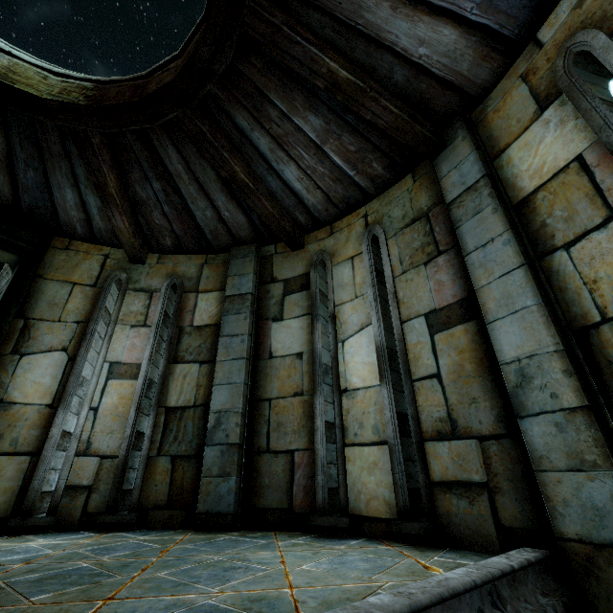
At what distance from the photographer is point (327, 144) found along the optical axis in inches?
150

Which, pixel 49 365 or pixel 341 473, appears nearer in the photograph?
pixel 341 473

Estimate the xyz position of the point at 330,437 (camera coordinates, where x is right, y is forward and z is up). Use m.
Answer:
(0.30, 3.76, -1.60)

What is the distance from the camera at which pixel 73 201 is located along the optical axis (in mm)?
4551

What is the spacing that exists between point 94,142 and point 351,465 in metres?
4.60

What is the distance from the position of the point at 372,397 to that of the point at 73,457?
3867 millimetres

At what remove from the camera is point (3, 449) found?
3.79m

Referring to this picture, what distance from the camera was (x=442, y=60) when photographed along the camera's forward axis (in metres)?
3.07

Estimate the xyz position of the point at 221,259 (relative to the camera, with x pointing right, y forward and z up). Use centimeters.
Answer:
(-155, 560, 87)

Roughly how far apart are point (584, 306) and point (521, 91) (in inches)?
87.9

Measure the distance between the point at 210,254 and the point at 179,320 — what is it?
1.39 m

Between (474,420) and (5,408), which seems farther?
(5,408)

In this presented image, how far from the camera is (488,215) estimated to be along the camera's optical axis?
2910mm

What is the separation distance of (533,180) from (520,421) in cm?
207

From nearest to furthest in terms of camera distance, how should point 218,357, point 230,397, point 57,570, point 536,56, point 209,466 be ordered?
point 57,570 → point 536,56 → point 209,466 → point 230,397 → point 218,357

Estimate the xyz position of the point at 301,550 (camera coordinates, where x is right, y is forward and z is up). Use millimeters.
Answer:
(-44, 2543, -2022)

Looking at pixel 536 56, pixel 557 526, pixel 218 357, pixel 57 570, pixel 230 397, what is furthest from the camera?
pixel 218 357

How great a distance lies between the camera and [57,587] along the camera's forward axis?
69.4 inches

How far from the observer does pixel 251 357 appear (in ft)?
14.7

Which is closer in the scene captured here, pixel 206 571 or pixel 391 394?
pixel 206 571

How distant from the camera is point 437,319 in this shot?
3.24m

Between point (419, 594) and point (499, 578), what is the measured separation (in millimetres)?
641

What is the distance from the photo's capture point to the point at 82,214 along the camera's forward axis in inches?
188
